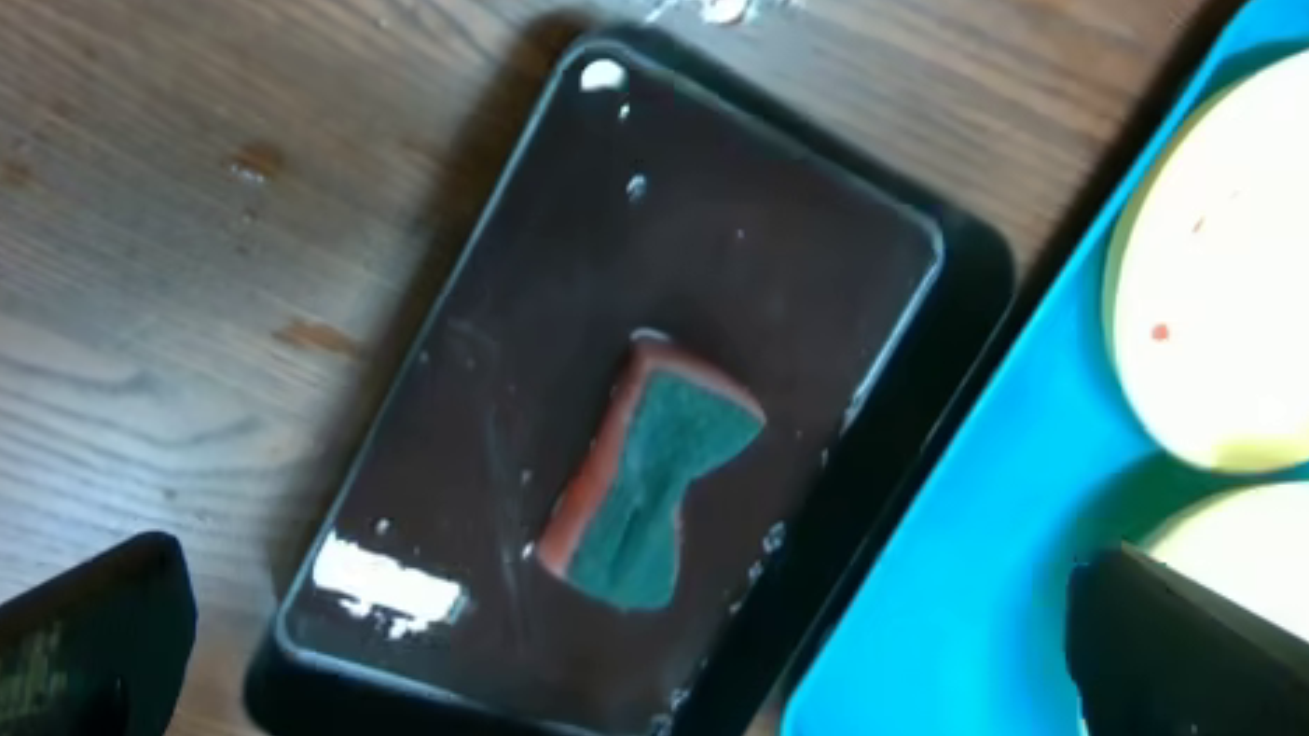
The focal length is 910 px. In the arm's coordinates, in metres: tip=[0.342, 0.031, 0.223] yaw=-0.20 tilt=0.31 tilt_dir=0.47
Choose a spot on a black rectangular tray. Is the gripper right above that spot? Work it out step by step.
Black rectangular tray: at (460, 317)
Going straight down, the gripper lands at: (461, 189)
Error right in the image ≈ -0.003 m
Error up in the image ≈ -0.046 m
Image right, in the arm's axes = (cos(yaw), sin(yaw)) = (cos(-0.20), sin(-0.20)) = (0.980, -0.199)
Image up, in the arm's axes = (-sin(yaw), cos(yaw)) = (0.199, 0.980)
Move = error right × image right + error up × image up = -0.003 × (0.980, -0.199) + (-0.046) × (0.199, 0.980) = (-0.012, -0.044) m
New position = tip + move = (0.342, 0.031) + (-0.012, -0.044) = (0.330, -0.013) m
Distance to move = √((-0.012)² + (-0.044)²) = 0.046 m
Lined up (within 0.02 m)? 0.046 ≥ 0.02, so no
